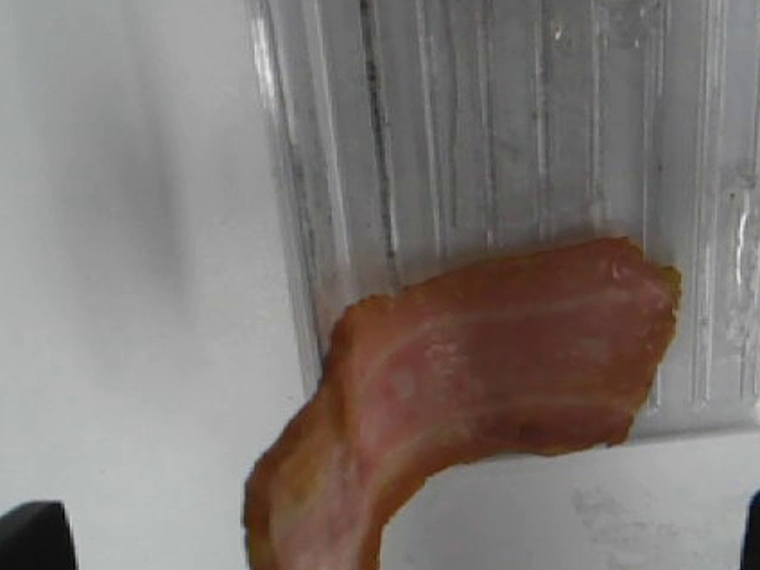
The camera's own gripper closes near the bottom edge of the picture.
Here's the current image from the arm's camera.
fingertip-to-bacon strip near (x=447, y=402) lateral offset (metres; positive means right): 0.01
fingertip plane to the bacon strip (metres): 0.07
